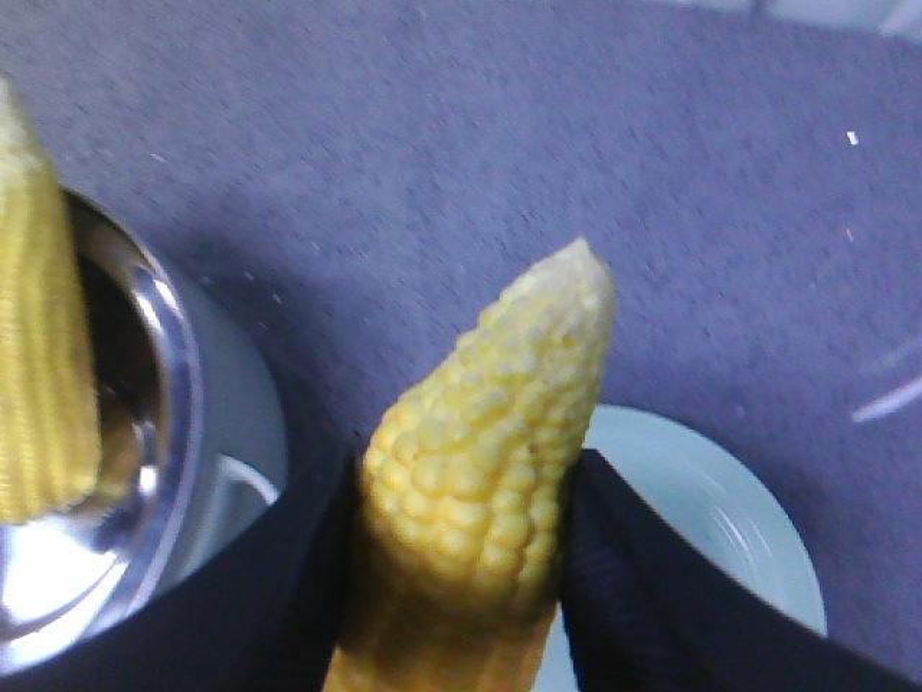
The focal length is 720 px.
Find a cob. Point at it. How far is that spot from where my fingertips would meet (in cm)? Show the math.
Where the fingertips would meet: pixel (461, 503), depth ≈ 12.0 cm
Cob: pixel (490, 418), depth ≈ 10.1 cm
Forward = object depth - fingertip depth = 10.1 - 12.0 = -1.9 cm
Right of the fingertips ≈ 0.4 cm
Down from the fingertips ≈ -1.7 cm
Straight-line distance = sqrt(forward^2 + right^2 + down^2) = sqrt((-1.9)^2 + 0.4^2 + (-1.7)^2) = 2.6 cm
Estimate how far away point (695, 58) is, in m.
0.48
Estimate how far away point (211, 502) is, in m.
0.25
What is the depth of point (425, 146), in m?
0.45
